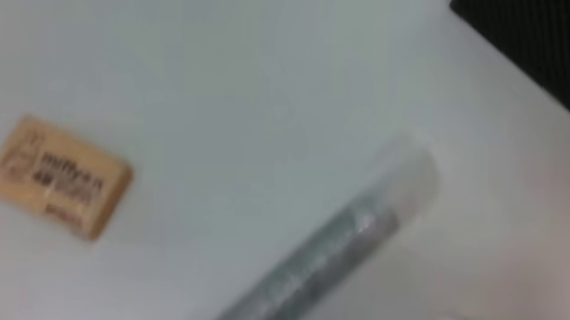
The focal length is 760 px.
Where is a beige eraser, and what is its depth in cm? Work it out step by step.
Pixel: (46, 170)
Edges: (2, 148), (115, 205)
Span in the image = √((115 − 2)² + (205 − 148)²) = 127 px
Real span ≈ 3.3 cm
Depth = focal length × real span / span in the image = 760 × 3.3 / 127 = 19.7 cm
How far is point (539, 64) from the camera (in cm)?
20.9
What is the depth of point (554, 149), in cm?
21.2
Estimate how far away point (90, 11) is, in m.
0.23
